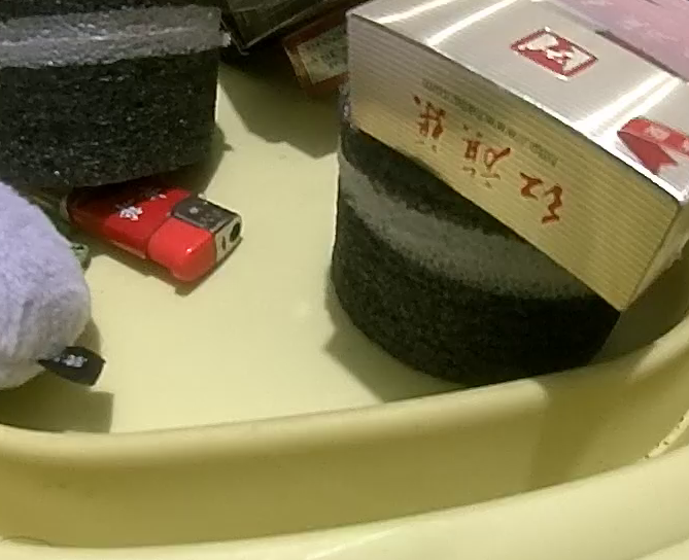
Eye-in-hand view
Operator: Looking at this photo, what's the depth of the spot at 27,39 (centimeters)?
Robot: 11.7 cm
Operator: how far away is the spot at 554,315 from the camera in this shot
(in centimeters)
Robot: 10.6 cm
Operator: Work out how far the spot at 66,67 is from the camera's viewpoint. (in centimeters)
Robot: 12.2 cm
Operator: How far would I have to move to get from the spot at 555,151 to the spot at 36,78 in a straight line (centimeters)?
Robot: 10.6 cm
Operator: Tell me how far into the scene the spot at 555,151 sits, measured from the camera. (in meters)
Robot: 0.080 m
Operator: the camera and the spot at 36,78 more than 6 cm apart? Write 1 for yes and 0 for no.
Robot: 1
